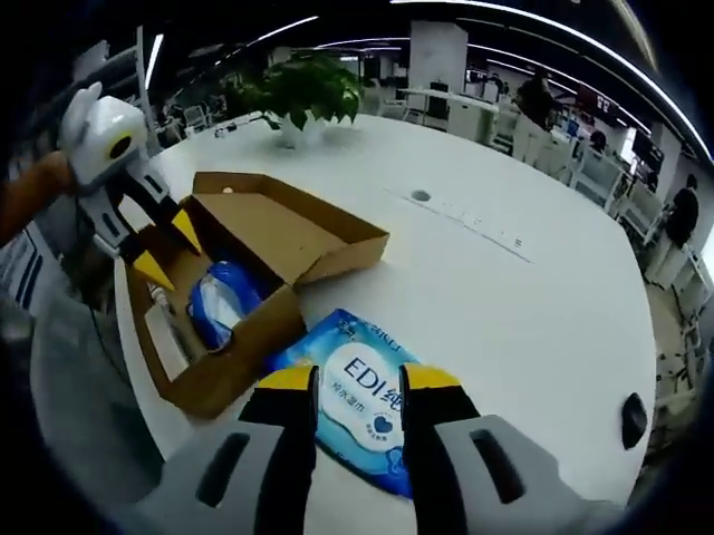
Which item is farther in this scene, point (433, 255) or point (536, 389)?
point (433, 255)

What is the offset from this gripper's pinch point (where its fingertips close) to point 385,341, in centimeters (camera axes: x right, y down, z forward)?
(1.4, 1.8, 8.3)

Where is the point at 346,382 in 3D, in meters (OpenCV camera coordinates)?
(-0.010, 0.102, 0.181)

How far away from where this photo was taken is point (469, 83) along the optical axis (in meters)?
3.605

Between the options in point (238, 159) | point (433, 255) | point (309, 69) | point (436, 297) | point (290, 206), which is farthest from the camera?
point (238, 159)

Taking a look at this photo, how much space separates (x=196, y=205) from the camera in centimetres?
31.3

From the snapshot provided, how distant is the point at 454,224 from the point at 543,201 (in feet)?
1.197

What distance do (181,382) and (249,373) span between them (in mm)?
75

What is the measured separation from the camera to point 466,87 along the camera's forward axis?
369.8 cm

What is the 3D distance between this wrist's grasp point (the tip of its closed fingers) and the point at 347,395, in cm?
7.4

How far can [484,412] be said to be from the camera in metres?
0.182

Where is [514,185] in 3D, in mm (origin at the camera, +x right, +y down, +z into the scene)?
(434, -215, 522)

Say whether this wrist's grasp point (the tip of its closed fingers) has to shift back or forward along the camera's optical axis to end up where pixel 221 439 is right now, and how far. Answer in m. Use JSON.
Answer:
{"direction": "back", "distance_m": 0.083}

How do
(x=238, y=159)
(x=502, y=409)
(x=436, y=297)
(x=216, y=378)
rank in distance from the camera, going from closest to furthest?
(x=216, y=378) → (x=502, y=409) → (x=436, y=297) → (x=238, y=159)

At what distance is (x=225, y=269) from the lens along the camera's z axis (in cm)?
24.7

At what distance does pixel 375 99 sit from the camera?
392.8cm

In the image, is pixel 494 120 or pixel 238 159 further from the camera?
pixel 494 120

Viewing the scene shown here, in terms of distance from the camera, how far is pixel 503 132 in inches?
82.18

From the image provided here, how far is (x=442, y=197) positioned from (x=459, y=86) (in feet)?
17.727

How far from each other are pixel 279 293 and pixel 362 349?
0.089 metres

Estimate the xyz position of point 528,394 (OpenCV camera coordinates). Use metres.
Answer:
(0.196, 0.151, 0.186)

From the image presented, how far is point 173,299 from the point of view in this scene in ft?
0.898

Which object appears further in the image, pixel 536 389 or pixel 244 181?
pixel 244 181

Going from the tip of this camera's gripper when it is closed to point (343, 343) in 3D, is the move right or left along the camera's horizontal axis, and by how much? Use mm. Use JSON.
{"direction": "left", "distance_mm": 25}

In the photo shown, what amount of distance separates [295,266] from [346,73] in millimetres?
631

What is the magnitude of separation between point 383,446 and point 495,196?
53.8 centimetres

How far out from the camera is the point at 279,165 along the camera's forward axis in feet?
1.892
